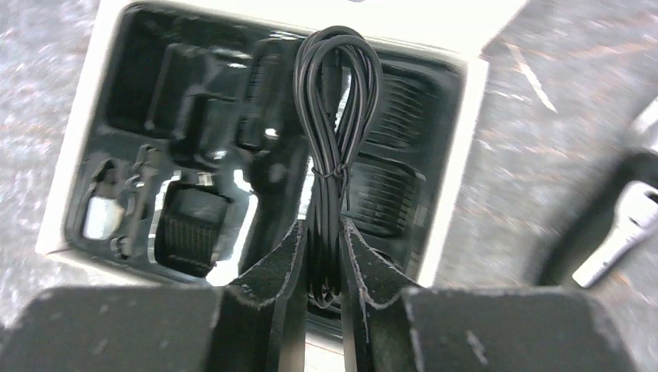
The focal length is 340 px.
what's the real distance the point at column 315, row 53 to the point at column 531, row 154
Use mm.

about 207 mm

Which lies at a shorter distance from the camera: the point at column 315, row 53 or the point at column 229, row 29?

the point at column 315, row 53

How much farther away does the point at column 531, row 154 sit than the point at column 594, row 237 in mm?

about 39 mm

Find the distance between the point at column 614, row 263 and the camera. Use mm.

about 217 mm

